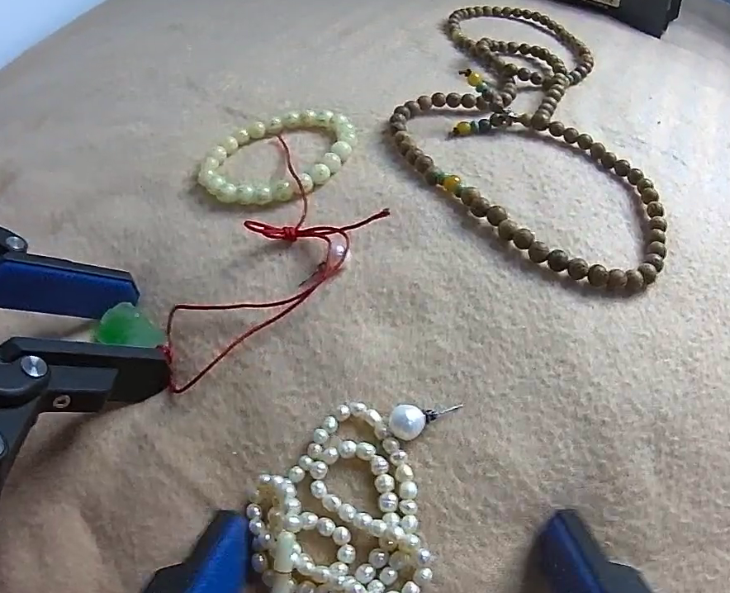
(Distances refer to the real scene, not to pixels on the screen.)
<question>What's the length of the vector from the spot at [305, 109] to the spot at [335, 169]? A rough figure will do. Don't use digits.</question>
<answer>Five centimetres</answer>
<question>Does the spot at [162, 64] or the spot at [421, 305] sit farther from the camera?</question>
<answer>The spot at [162, 64]</answer>
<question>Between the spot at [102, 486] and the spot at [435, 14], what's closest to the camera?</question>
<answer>The spot at [102, 486]</answer>
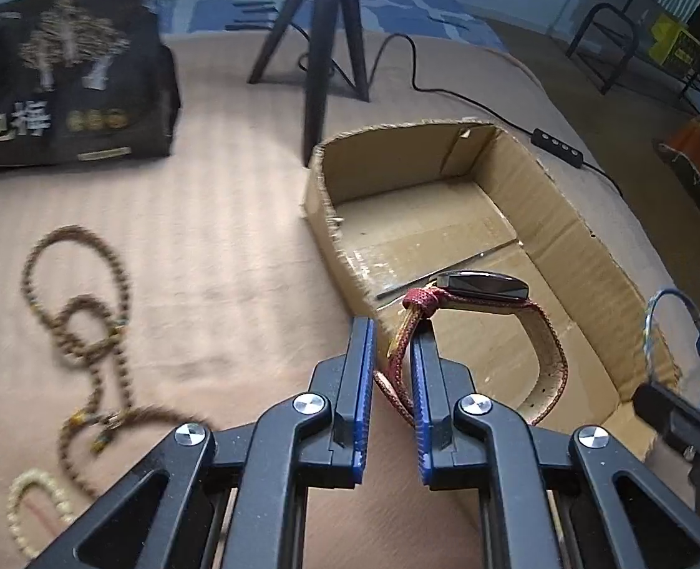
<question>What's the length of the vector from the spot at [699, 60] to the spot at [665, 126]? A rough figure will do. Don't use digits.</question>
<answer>Fifty-six centimetres</answer>
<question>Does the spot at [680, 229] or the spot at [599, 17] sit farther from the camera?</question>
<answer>The spot at [599, 17]</answer>
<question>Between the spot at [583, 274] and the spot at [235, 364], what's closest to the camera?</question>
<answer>The spot at [235, 364]</answer>
